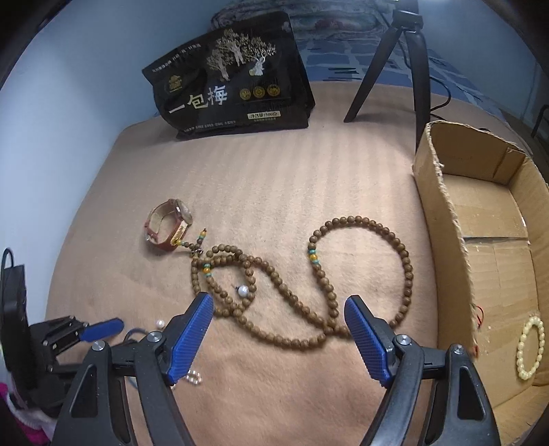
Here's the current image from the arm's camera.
What is the depth value of the cardboard box? Answer in a sentence. Answer: Measured from the camera, the cardboard box is 0.108 m away.
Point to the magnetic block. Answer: I don't see the magnetic block anywhere in the frame.
Where in the image do you see a black pouch, and how far from the camera (in m)? Answer: (233, 82), 0.219 m
